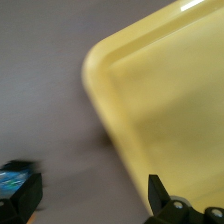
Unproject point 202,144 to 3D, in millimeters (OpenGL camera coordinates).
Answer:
(117, -42, -232)

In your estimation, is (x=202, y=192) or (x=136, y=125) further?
(x=202, y=192)

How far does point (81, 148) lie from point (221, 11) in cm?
22.9

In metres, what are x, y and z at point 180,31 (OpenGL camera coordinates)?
(0.078, 0.091, -0.205)

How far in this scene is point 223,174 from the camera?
24.2cm

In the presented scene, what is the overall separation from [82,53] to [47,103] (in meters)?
0.075

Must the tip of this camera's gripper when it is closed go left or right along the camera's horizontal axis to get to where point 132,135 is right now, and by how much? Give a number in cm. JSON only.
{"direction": "right", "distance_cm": 3.9}

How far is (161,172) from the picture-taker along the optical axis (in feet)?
0.785

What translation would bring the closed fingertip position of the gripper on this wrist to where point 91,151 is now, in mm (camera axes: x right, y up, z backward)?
(-13, 9, -72)

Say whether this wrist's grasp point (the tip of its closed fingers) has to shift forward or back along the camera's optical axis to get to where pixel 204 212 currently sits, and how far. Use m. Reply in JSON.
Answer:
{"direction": "back", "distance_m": 0.059}

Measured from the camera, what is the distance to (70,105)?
222mm

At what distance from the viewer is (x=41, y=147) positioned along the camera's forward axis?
0.233 metres

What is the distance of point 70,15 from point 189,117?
0.608ft

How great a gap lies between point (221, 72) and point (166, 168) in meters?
0.136

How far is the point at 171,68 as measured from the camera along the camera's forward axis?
0.213 meters

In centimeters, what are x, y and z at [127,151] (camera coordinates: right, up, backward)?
(1.7, -4.5, -20.2)

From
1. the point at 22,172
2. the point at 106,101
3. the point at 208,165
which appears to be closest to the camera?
the point at 106,101

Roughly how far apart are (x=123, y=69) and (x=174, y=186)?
0.169 m

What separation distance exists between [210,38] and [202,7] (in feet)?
0.123

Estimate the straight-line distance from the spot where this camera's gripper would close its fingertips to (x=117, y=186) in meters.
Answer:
0.095

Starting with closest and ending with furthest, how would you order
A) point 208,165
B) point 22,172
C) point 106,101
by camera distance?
point 106,101 < point 22,172 < point 208,165

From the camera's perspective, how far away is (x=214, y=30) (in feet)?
0.675

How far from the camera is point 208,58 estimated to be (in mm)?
212

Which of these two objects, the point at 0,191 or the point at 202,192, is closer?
the point at 0,191

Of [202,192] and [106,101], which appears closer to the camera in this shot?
[106,101]

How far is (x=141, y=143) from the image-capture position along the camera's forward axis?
0.754ft

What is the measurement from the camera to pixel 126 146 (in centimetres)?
20.1
